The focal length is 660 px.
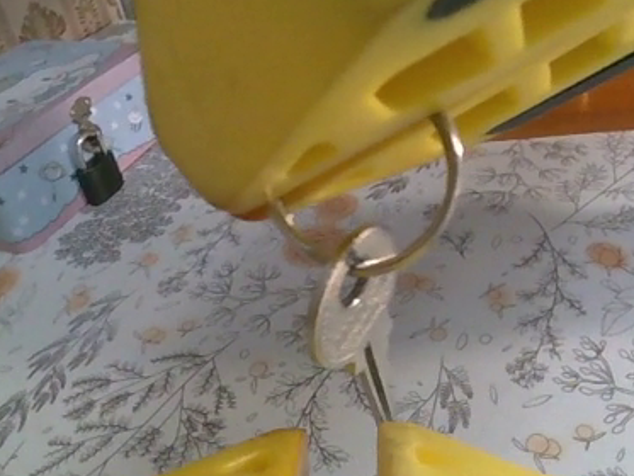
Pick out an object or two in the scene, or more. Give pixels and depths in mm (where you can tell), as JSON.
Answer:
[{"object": "small metal key", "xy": [352, 315]}, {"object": "thin wire ring", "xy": [454, 174]}, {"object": "tiny black padlock", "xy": [96, 172], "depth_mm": 465}]

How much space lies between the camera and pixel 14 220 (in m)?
0.424

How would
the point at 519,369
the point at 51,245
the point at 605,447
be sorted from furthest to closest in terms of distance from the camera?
the point at 51,245
the point at 519,369
the point at 605,447

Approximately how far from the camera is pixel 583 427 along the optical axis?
0.896ft

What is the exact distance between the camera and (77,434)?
0.311 m

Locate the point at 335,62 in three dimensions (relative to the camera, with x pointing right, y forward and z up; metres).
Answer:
(0.001, 0.047, 0.013)

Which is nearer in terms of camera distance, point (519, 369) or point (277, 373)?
point (519, 369)

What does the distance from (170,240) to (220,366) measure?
0.121 m

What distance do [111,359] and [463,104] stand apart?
31.7 centimetres

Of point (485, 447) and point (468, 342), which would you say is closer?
point (485, 447)

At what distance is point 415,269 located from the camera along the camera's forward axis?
0.367 meters

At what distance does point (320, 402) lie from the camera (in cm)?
30.5

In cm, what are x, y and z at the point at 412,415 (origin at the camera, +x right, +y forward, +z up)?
(4.2, 29.1, -7.7)

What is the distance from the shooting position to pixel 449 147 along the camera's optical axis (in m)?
0.068

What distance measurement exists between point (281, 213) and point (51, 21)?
78.2cm

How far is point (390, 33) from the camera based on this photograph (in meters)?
0.043

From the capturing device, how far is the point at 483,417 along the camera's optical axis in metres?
0.285

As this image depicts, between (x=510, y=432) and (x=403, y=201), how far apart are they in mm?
179
